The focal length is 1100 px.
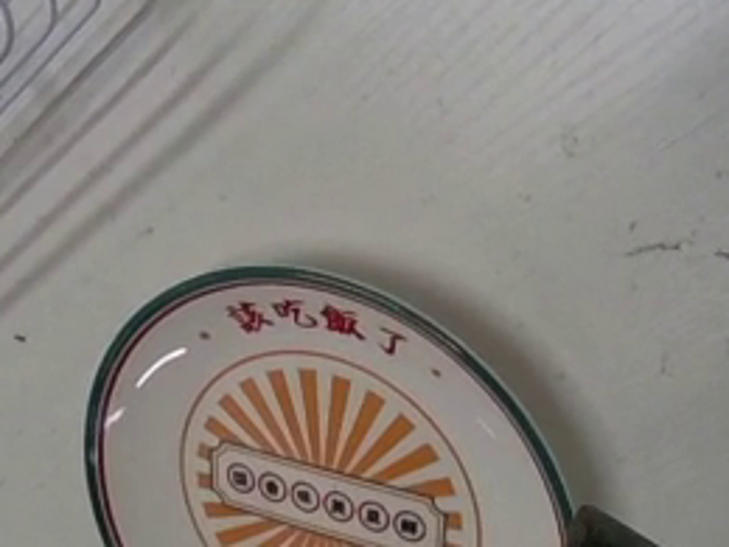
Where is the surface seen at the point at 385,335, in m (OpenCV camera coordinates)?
(0.006, 0.021, 0.359)

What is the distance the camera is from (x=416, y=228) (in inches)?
14.15

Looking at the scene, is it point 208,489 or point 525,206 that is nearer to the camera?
point 525,206

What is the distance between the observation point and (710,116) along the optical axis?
0.31m

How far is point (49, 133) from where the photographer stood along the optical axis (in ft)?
1.36

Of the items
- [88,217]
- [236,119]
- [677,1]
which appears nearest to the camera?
[677,1]

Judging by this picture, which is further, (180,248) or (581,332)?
(180,248)

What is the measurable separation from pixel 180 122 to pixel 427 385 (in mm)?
125

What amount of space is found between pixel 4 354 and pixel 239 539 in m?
0.13

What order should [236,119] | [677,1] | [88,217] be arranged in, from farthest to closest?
[88,217] > [236,119] > [677,1]

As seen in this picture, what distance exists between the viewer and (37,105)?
0.41 metres

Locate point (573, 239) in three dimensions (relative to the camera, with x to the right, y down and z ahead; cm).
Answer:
(6.2, -0.9, 33.7)

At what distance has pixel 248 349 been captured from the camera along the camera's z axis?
39.1 cm

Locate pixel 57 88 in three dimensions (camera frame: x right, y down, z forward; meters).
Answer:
(-0.113, -0.067, 0.407)

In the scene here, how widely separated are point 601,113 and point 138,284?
0.610 ft

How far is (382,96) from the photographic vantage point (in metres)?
0.35

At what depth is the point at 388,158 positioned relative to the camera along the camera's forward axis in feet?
1.17

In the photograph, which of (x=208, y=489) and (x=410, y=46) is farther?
(x=208, y=489)

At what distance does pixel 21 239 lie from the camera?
437 mm

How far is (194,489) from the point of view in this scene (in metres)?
0.43

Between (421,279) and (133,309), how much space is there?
4.87 inches

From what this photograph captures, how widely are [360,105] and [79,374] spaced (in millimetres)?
173

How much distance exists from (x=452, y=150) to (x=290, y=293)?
71 mm
